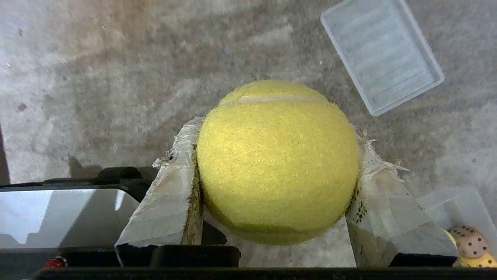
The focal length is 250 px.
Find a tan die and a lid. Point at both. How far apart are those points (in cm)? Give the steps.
Tan die: pixel (470, 241), depth: about 52.2 cm
Lid: pixel (383, 54), depth: about 57.4 cm
Difference across the image: about 44.2 cm
Depth difference = 57.4 - 52.2 = 5.2 cm
Distance = sqrt(difference across the image^2 + depth difference^2) = sqrt(44.2^2 + 5.2^2) = 44.5 cm
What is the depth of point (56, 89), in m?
0.64
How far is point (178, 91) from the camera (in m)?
0.61
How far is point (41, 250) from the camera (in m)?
0.39
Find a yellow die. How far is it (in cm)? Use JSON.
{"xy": [481, 261], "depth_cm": 51.6}
